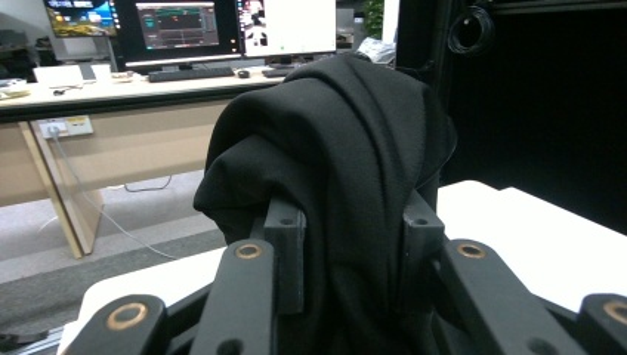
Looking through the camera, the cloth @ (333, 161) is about 0.08m away.
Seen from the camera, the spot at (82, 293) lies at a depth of 1.33m.
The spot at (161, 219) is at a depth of 1.83m.
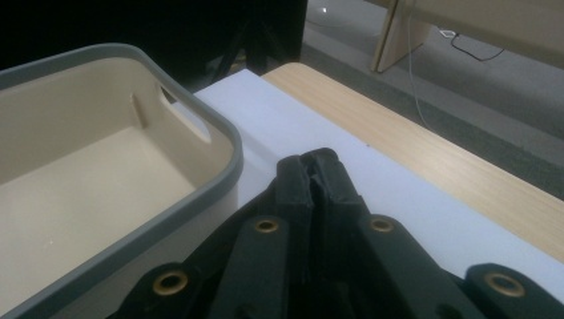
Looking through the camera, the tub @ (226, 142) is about 0.19m away.
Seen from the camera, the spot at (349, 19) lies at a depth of 2.09m.
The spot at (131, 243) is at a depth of 0.13m.
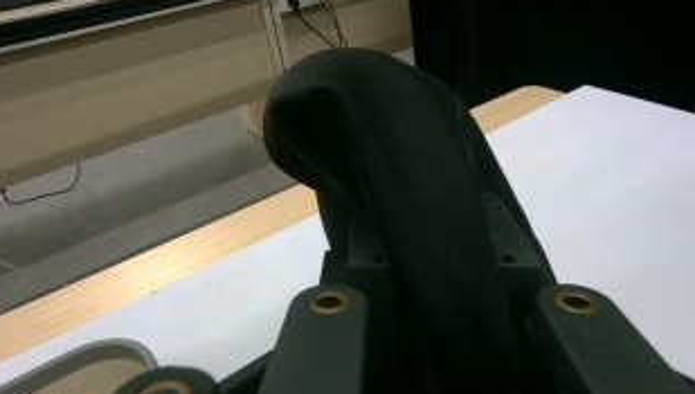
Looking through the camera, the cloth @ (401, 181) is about 0.08m away.
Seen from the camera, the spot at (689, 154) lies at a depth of 0.49m.
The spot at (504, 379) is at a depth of 0.07m.
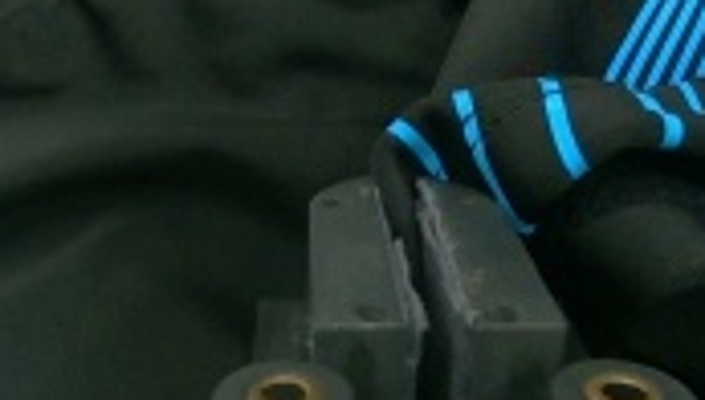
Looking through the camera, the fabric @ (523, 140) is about 0.11m away.
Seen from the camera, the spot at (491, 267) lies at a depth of 0.09m.
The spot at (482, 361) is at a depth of 0.08m.
